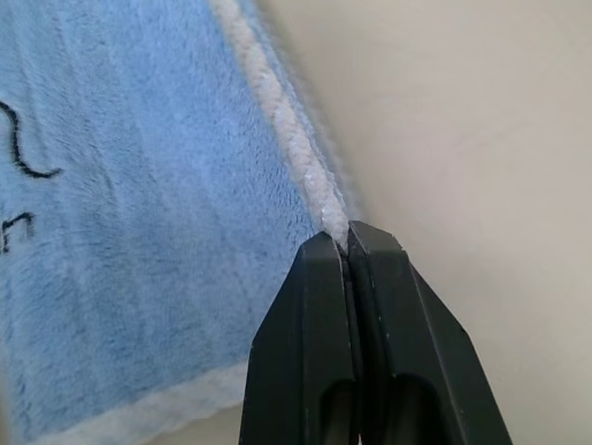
Prompt: What distance separates point (22,413) from point (362,274)? In cm, please.
Response: 8.3 centimeters

Prompt: please estimate depth for point (22,413)
In cm, please.
Response: 10.0 centimeters

Prompt: closest to cam between point (23,414) and point (362,274)?
Response: Point (362,274)

Prompt: Camera-to-point (121,181) range? In cm, please.
Response: 12.4 centimeters

Prompt: distance camera point (145,238)
In cm, please.
Response: 11.8 centimeters

Prompt: please estimate depth for point (147,159)
In cm, please.
Response: 12.7 centimeters

